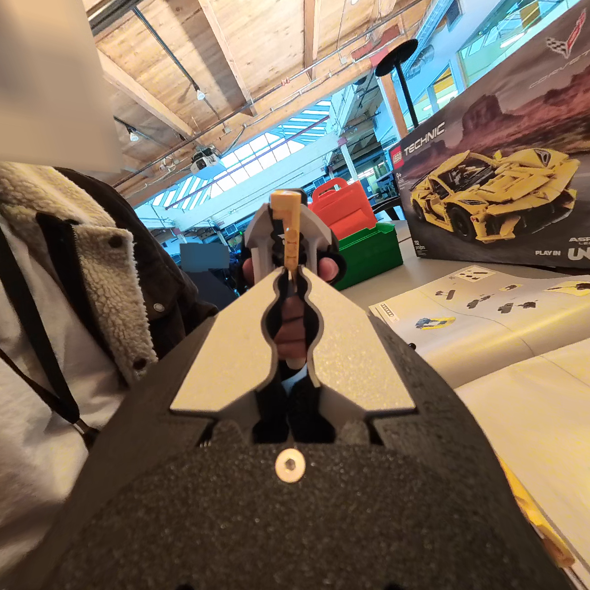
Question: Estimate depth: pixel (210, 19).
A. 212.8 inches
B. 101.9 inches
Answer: B

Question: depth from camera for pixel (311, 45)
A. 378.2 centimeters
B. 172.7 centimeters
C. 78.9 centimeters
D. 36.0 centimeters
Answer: A

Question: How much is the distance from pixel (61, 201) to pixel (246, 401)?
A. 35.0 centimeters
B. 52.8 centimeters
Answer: A

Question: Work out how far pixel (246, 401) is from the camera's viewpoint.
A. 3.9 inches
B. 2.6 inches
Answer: B

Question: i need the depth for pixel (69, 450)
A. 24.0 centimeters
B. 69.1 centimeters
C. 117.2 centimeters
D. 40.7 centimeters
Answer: A

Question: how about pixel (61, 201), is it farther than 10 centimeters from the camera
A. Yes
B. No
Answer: A

